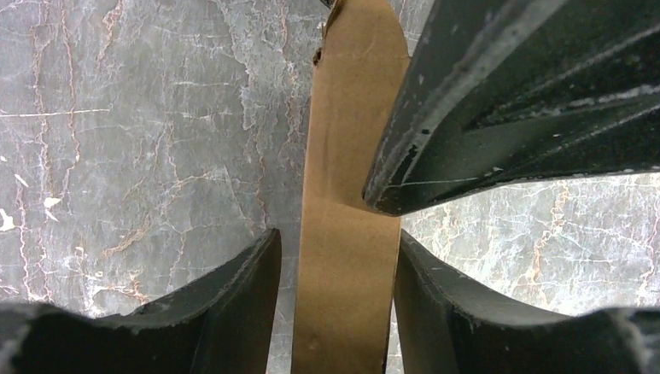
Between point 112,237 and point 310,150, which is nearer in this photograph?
point 310,150

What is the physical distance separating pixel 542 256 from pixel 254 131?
15.2 cm

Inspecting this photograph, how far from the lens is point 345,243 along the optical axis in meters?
0.095

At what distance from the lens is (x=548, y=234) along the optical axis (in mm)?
176

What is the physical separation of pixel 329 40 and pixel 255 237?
116 mm

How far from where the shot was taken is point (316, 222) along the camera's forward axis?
95mm

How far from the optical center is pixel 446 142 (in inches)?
2.41

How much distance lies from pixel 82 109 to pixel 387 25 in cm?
16.0

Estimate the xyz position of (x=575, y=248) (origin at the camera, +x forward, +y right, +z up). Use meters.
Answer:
(0.176, 0.120, -0.030)

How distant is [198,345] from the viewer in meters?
0.063

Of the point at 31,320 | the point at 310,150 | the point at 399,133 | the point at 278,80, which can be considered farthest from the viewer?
the point at 278,80

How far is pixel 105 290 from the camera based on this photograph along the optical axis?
18.7 centimetres

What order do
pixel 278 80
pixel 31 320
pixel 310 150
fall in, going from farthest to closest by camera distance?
pixel 278 80, pixel 310 150, pixel 31 320

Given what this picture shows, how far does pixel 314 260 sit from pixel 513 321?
5.0 cm

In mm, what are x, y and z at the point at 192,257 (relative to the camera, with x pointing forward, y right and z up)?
(184, -68, -35)

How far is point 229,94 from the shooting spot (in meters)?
0.175

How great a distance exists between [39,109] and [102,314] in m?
0.105

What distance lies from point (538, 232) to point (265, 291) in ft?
0.445

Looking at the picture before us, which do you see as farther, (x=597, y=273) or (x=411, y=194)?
(x=597, y=273)

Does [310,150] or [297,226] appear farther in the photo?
[297,226]

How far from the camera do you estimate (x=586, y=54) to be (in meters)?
0.047

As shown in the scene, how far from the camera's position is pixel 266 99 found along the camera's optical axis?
0.573 feet

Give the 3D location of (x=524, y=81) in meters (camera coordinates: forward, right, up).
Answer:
(0.050, 0.027, 0.015)
